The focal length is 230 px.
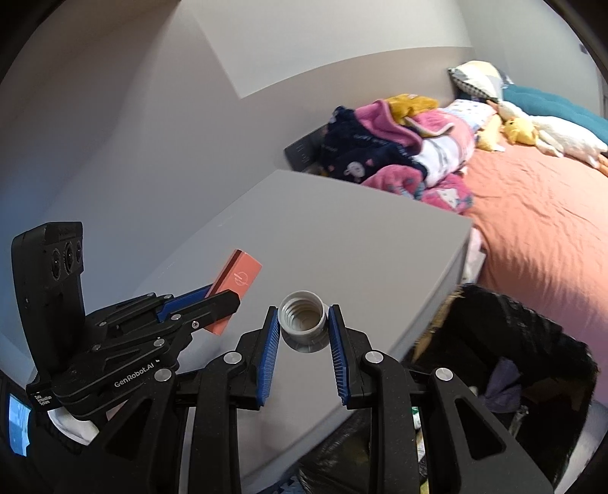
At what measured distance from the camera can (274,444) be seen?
0.556 feet

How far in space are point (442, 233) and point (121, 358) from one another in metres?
0.337

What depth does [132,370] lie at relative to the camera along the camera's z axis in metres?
0.084

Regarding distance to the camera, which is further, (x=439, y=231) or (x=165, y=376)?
(x=439, y=231)

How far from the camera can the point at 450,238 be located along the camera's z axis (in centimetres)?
25.0

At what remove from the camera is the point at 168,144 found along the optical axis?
1.322ft

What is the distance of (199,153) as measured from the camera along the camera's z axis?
0.456m

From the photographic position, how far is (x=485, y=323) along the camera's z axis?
279mm

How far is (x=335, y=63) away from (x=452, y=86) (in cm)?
112.5

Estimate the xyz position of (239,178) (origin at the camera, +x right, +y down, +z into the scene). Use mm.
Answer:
(-164, -194, 545)

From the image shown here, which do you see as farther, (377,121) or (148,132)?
(377,121)

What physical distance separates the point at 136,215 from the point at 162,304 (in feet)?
1.284

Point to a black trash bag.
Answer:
[505, 342]

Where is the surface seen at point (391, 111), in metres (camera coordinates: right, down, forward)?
(0.245, -0.409, 0.532)

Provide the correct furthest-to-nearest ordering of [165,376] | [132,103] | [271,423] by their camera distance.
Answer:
[132,103] → [271,423] → [165,376]

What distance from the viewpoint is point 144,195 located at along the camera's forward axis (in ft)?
1.360

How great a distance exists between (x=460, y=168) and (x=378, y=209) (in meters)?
0.607

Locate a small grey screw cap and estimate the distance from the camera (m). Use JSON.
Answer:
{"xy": [303, 317], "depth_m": 0.134}

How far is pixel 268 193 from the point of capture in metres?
0.511
